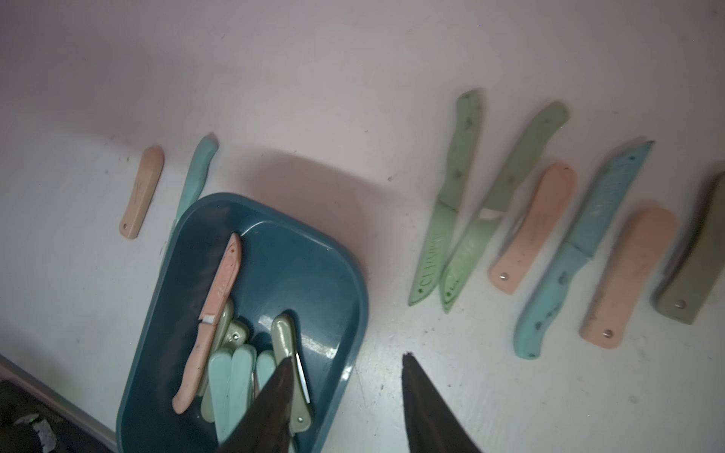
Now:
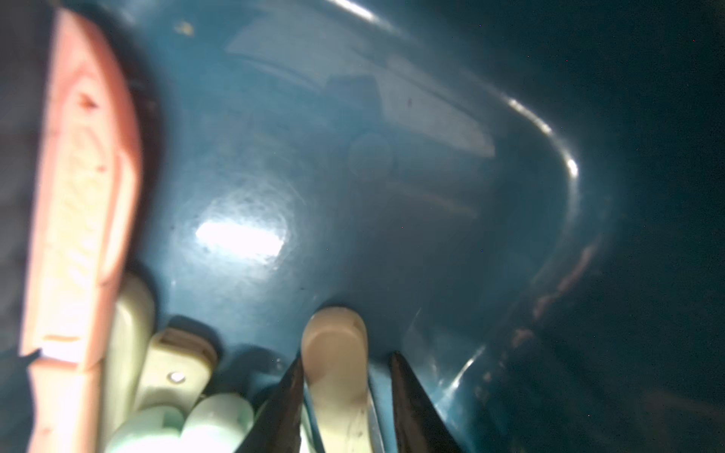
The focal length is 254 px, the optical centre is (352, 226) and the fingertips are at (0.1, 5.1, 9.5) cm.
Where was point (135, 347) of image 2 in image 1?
[226, 323]
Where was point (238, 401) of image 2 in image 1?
[253, 347]
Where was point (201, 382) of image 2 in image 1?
[243, 339]
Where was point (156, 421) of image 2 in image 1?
[225, 351]
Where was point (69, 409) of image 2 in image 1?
[203, 340]
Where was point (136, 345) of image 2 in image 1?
[226, 322]
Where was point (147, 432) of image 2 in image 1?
[222, 353]
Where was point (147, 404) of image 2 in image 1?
[224, 346]
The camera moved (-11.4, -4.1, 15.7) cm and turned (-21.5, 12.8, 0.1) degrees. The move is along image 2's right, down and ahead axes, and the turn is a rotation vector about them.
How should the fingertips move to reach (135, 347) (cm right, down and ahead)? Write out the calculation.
Same point in image 1: (226, 323)
Lens distortion: small, but non-square pixels can throw off triangulation
Depth ≈ 8.6 cm
Right of the camera ≈ -7.3 cm
Down from the camera ≈ 3.8 cm
From the fingertips = (right, down, depth) - fingertips = (-7.3, 3.8, 8.6) - (0.1, 5.1, 9.5) = (-7.4, -1.3, -0.9) cm
Would the fingertips close on that exact spot? no
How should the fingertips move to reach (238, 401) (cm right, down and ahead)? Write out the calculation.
Same point in image 1: (253, 347)
Lens distortion: small
Without the rotation = (253, 347) rotated by (21.5, -12.8, -0.1) degrees = (195, 251)
Shift in y = 251 - 401 = -150 px
Pixels from centre = 251 - 226 = 25 px
Depth = (focal length · move down - pixels from centre · move ahead) / shift = (254 · (-4.1) - 25 · 15.7) / (-150) = (-1041.4 - 392.5) / (-150) = -1433.9 / (-150) = 9.6 cm
Right of the camera ≈ -4.3 cm
Down from the camera ≈ 6.1 cm
From the fingertips = (right, down, depth) - fingertips = (-4.3, 6.1, 9.6) - (0.1, 5.1, 9.5) = (-4.4, 1.0, 0.1) cm
Would the fingertips close on that exact spot? maybe
